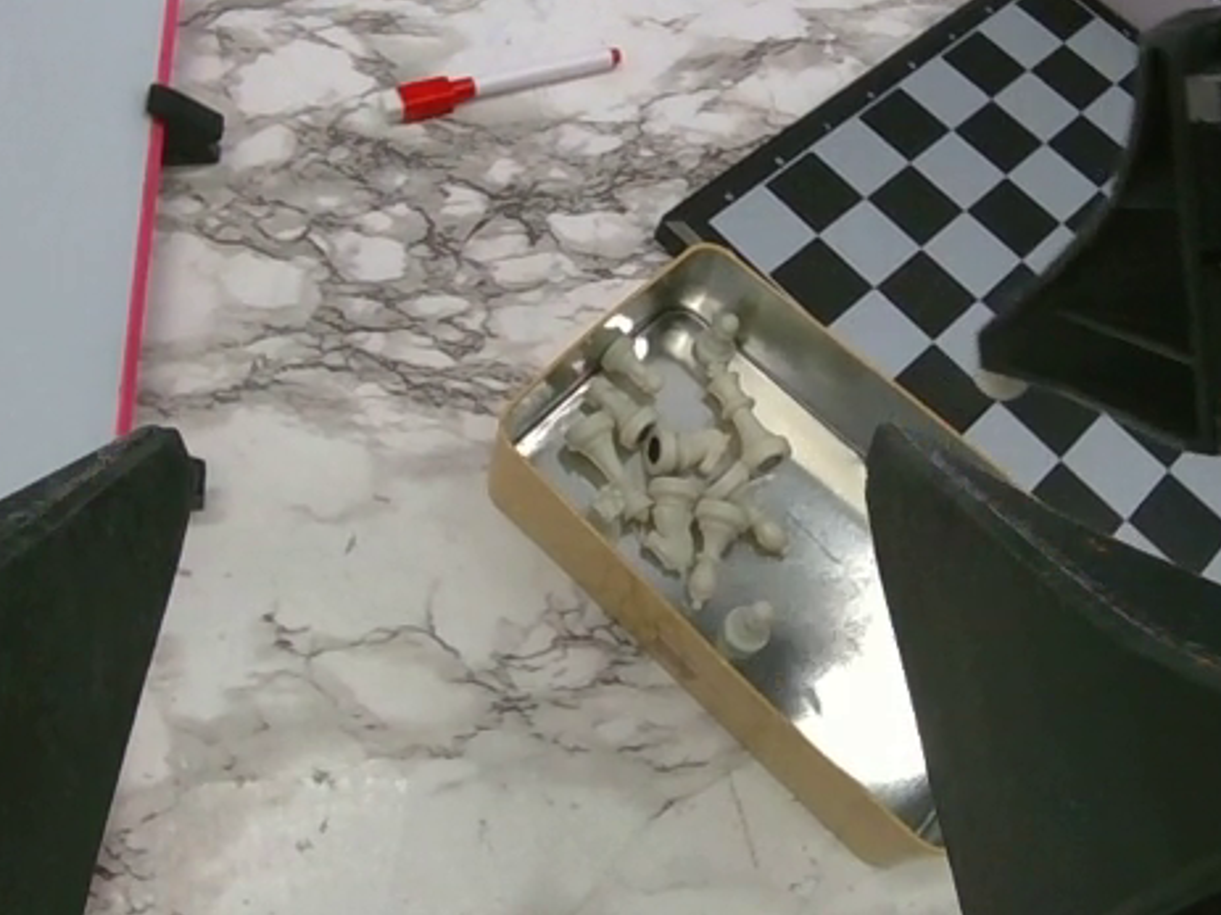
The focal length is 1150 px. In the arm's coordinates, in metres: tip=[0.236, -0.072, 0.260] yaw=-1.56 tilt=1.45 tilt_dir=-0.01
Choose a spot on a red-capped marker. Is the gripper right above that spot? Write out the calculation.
Red-capped marker: pixel (417, 101)
Going straight down, the gripper lands at: (439, 794)
Error right in the picture ≈ -0.025 m
Error up in the picture ≈ 0.268 m
Picture right, in the arm's axes = (cos(yaw), sin(yaw)) = (cos(-1.56), sin(-1.56)) = (0.011, -1.000)
Picture up, in the arm's axes = (-sin(yaw), cos(yaw)) = (1.000, 0.011)
Move = error right · picture right + error up · picture up = -0.025 · (0.011, -1.000) + 0.268 · (1.000, 0.011) = (0.268, 0.028) m
Target = tip + move = (0.236, -0.072) + (0.268, 0.028) = (0.504, -0.044) m
Length of the move = √(0.268² + 0.028²) = 0.269 m
Lined up (within 0.02 m)? 0.269 ≥ 0.02, so no
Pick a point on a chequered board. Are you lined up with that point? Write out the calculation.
Chequered board: pixel (916, 199)
Going straight down, the gripper lands at: (439, 794)
Error right in the picture ≈ 0.189 m
Error up in the picture ≈ 0.237 m
Picture right, in the arm's axes = (cos(yaw), sin(yaw)) = (cos(-1.56), sin(-1.56)) = (0.011, -1.000)
Picture up, in the arm's axes = (-sin(yaw), cos(yaw)) = (1.000, 0.011)
Move = error right · picture right + error up · picture up = 0.189 · (0.011, -1.000) + 0.237 · (1.000, 0.011) = (0.239, -0.186) m
Target = tip + move = (0.236, -0.072) + (0.239, -0.186) = (0.475, -0.258) m
Length of the move = √(0.239² + (-0.186)²) = 0.303 m
Lined up (within 0.02 m)? 0.303 ≥ 0.02, so no
